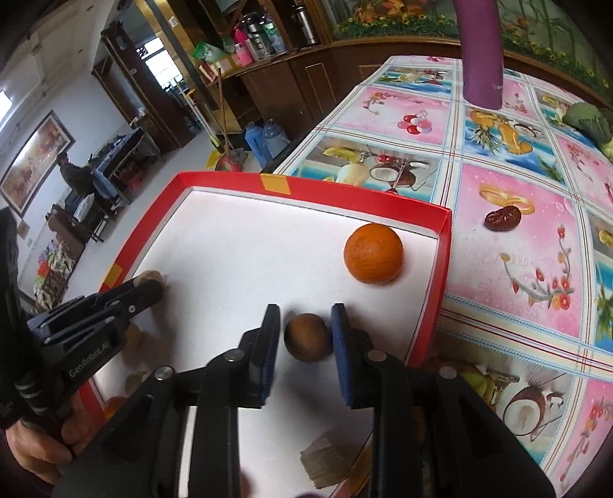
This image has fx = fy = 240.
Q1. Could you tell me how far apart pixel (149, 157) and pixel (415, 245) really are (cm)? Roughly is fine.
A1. 434 centimetres.

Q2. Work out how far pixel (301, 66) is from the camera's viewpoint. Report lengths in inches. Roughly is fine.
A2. 40 inches.

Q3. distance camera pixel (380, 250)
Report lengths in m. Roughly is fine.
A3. 0.11 metres.

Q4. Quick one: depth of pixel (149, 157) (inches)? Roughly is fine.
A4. 124 inches.

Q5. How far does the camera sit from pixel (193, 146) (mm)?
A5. 2774 millimetres.

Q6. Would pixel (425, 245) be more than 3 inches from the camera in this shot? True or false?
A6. True.

